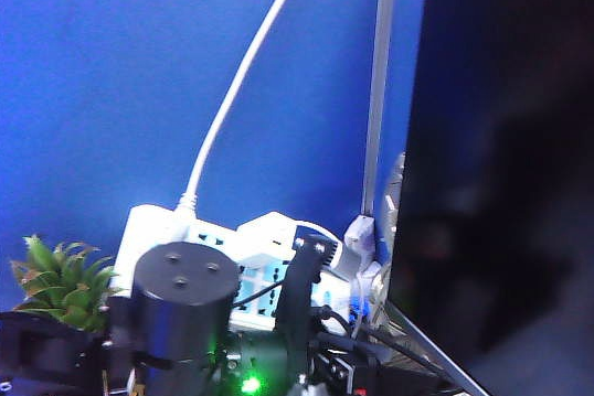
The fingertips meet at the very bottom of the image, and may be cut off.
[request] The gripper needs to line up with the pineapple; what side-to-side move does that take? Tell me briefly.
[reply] 24.7 cm to the left.
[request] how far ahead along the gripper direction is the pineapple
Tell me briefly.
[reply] Approximately 26.4 cm.
